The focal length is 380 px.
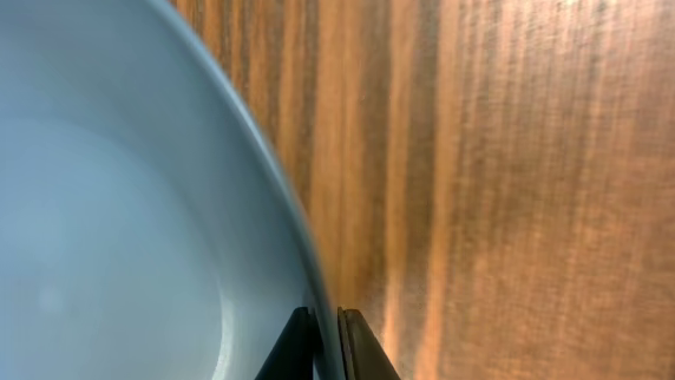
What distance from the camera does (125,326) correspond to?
12.2 cm

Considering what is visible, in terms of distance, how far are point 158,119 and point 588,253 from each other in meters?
0.132

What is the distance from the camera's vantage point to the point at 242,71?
11.1 centimetres

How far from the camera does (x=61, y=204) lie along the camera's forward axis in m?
0.118

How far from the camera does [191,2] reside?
10.9 cm

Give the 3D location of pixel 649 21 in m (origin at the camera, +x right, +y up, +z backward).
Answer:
(0.084, 0.045, -0.102)

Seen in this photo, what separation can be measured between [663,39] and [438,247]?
3.24 inches

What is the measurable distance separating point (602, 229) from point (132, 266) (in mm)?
142

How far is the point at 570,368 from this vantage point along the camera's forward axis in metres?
0.116

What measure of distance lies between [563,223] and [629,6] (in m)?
0.061

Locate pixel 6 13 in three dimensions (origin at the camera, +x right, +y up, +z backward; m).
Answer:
(-0.098, 0.052, -0.111)

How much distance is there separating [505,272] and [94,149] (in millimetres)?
130

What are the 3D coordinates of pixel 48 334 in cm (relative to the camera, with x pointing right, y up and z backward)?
(-9.4, -4.7, -12.4)

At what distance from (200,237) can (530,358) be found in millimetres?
108

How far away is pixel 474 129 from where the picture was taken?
0.108 m

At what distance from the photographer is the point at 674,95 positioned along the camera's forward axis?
0.341 feet

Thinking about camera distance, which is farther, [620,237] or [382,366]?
[620,237]

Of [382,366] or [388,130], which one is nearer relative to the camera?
[382,366]

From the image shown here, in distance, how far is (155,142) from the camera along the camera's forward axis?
0.115m

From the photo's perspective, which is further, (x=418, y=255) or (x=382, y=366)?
(x=418, y=255)

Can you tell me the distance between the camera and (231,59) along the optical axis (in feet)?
0.362
